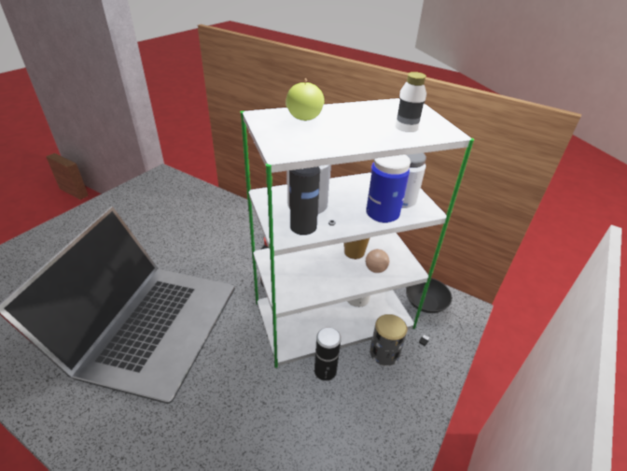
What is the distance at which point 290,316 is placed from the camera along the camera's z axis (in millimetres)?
1052

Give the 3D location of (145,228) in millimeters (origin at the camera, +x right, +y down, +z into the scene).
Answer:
(-543, -24, 1330)

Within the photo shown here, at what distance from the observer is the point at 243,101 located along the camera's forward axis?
162.9 centimetres

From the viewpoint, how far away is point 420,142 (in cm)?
69.4

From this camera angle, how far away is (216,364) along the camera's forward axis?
0.95 meters

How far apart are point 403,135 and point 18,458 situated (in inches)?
63.13

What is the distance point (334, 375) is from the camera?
92.4 cm

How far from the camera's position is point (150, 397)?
877 millimetres

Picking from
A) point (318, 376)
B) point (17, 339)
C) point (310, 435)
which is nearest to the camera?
point (310, 435)

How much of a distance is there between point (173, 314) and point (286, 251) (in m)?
0.47

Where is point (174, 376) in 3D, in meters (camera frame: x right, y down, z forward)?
(-0.308, 0.312, 0.915)

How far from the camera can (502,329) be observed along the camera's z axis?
1.85m

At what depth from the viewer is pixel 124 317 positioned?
103.7 cm

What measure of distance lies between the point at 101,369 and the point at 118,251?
0.29 metres

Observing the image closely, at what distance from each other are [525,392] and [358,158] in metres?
0.77

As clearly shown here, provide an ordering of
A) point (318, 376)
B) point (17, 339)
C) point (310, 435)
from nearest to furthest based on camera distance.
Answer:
point (310, 435), point (318, 376), point (17, 339)

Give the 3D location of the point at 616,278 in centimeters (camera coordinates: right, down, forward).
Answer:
(56.0, 7.8, 72.7)

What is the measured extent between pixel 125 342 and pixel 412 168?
772 millimetres

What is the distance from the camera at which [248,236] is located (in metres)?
1.32

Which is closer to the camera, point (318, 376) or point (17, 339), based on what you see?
point (318, 376)

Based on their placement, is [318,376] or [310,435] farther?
[318,376]

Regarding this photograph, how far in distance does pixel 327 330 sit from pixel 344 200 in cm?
28.2
